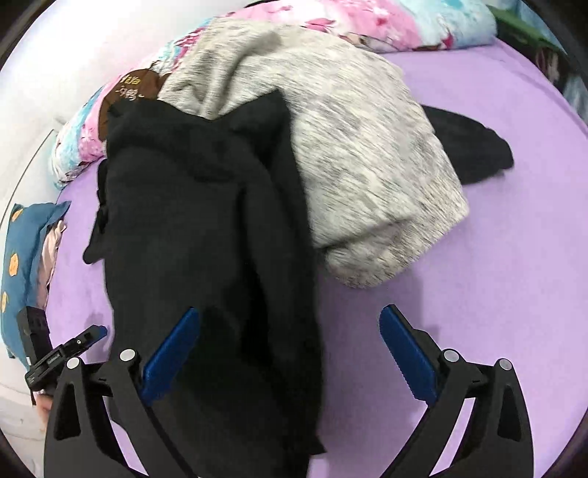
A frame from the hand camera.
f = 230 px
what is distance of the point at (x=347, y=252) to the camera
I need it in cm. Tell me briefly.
I'd estimate 16.5 centimeters.
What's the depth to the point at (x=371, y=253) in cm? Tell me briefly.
About 16.2 centimeters.
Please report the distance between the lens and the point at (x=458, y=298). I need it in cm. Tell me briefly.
I'd estimate 16.4 centimeters.
